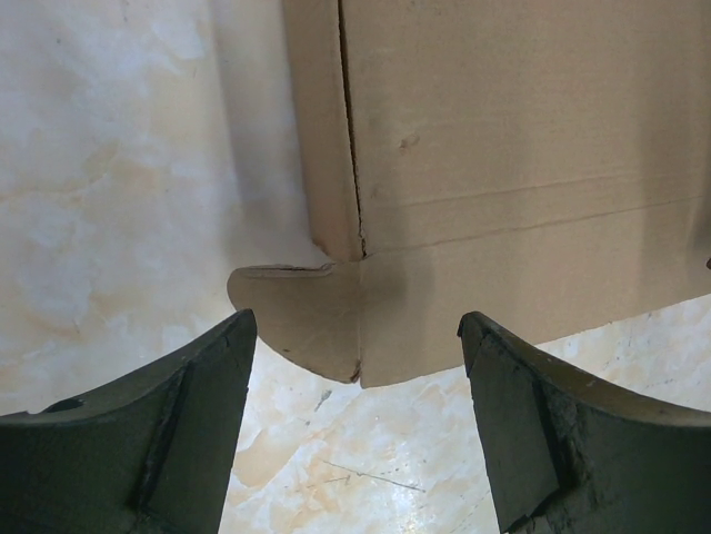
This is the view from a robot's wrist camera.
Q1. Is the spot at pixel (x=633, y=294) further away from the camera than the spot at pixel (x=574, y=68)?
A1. Yep.

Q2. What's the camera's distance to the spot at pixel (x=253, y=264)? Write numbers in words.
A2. Twenty-one centimetres.

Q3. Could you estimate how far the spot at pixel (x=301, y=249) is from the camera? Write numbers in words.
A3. Twenty-one centimetres.

